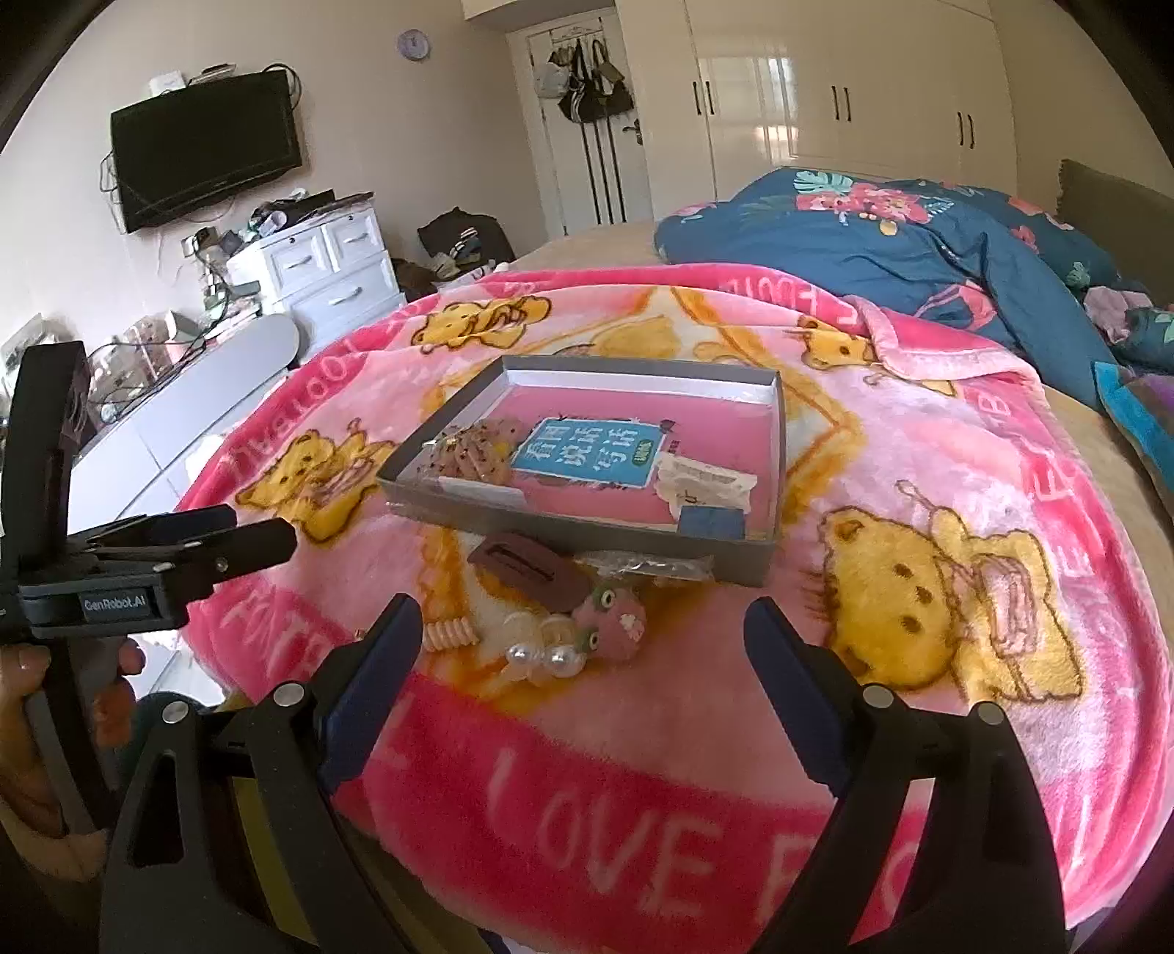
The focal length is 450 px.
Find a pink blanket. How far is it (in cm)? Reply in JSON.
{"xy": [633, 806], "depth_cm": 16.8}
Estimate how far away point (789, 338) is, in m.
0.49
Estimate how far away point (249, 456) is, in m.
0.47
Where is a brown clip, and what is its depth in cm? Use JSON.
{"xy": [519, 561], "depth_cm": 28.4}
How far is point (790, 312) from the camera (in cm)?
53.1
